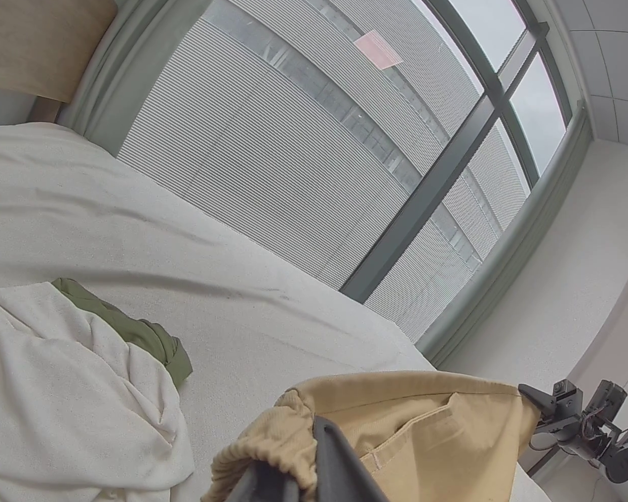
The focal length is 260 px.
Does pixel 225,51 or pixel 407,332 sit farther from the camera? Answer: pixel 407,332
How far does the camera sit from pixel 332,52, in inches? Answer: 41.7 in
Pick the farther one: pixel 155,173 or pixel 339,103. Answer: pixel 339,103
